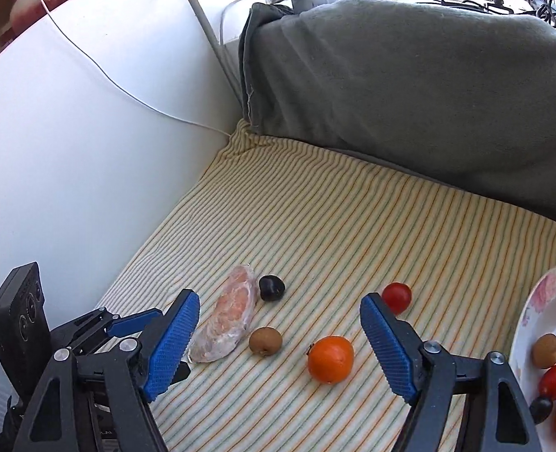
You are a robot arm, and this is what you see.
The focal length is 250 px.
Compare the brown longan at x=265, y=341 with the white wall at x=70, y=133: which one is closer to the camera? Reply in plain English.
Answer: That's the brown longan.
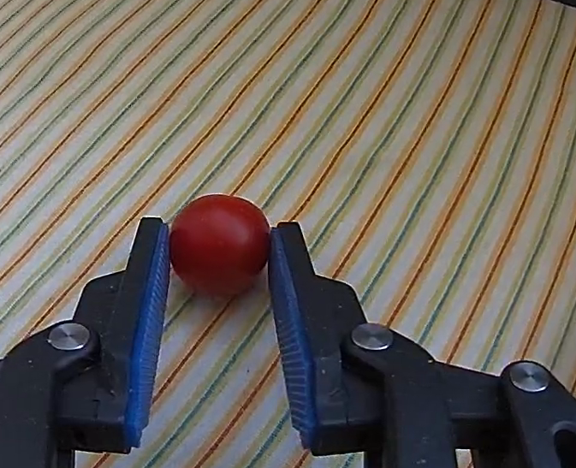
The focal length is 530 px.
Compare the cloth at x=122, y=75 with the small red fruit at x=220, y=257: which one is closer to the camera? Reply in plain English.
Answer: That's the small red fruit.
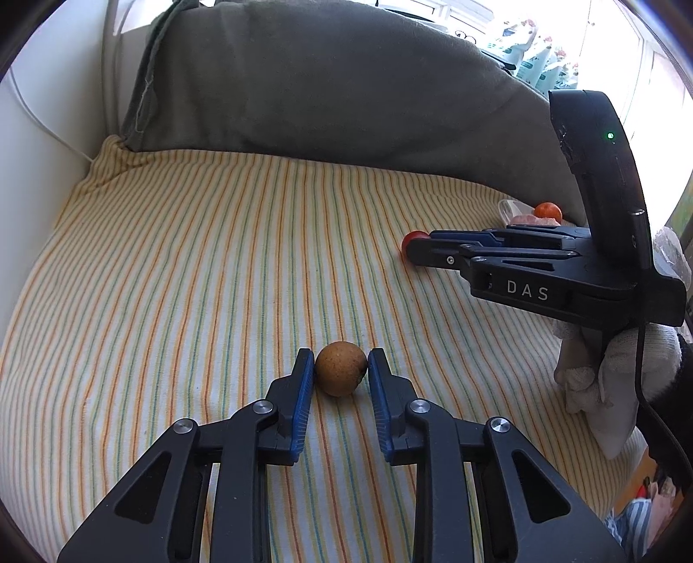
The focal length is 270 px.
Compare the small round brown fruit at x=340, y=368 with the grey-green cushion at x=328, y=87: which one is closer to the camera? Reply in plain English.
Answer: That's the small round brown fruit.
